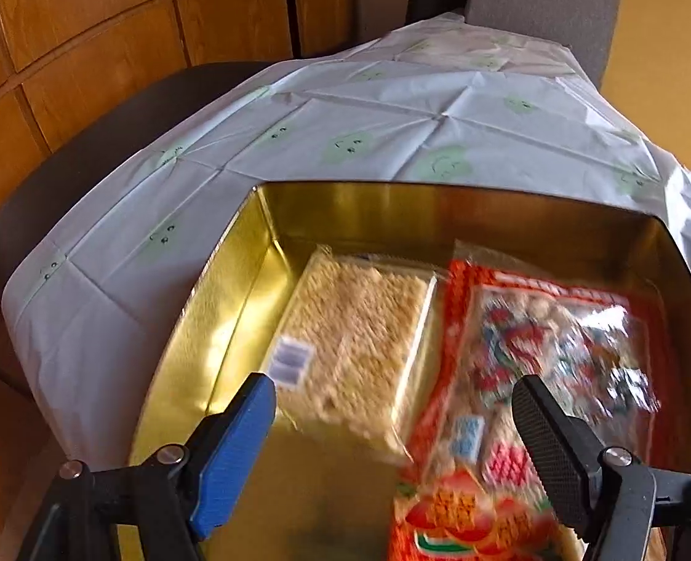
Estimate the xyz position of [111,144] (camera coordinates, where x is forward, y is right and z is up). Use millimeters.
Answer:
(457, -354, 196)

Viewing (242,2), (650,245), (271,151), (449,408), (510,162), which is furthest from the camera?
(242,2)

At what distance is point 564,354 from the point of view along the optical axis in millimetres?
166

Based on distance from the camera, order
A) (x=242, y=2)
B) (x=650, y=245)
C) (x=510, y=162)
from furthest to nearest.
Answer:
(x=242, y=2), (x=510, y=162), (x=650, y=245)

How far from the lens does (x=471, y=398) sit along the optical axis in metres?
0.164

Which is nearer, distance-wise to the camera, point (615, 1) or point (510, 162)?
point (510, 162)

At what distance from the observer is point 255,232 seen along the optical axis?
0.238 metres

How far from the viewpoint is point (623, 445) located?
13.5 cm

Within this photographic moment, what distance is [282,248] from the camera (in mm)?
263

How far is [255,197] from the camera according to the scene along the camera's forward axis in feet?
0.757

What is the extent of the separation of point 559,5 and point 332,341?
92.0cm

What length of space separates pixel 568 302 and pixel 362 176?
0.196 metres

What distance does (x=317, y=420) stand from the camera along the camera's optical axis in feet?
0.559

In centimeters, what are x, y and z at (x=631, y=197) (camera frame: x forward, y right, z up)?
(26.4, 25.5, 7.6)

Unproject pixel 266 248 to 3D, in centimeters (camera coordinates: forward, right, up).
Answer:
(25.6, -5.5, 2.1)

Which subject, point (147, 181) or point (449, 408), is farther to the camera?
point (147, 181)

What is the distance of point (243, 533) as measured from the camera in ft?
0.495

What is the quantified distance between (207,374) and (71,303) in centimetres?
17.5

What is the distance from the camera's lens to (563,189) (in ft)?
0.907

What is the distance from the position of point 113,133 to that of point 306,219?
1.497 feet

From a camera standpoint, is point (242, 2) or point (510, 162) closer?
point (510, 162)

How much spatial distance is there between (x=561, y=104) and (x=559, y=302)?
340mm

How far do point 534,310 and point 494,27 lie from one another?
87.3 centimetres
